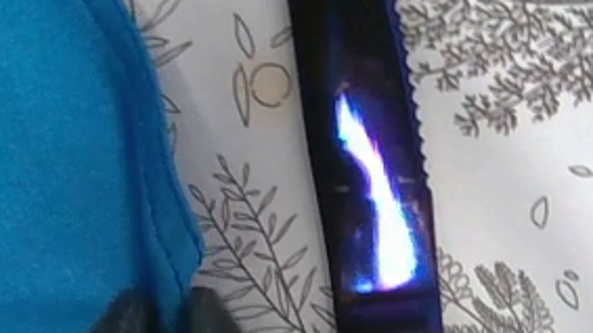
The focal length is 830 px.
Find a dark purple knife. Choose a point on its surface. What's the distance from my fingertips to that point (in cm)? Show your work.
Where the fingertips would meet: pixel (167, 307), depth ≈ 14.9 cm
Dark purple knife: pixel (353, 89), depth ≈ 14.0 cm
Forward = object depth − fingertip depth = 14.0 − 14.9 = -0.9 cm
Right of the fingertips ≈ 3.2 cm
Down from the fingertips ≈ -3.8 cm
Distance = √(forward² + right² + down²) = √((-0.9)² + 3.2² + (-3.8)²) = 5.0 cm
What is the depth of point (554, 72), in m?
0.140
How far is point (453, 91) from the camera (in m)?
0.142
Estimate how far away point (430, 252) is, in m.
0.145
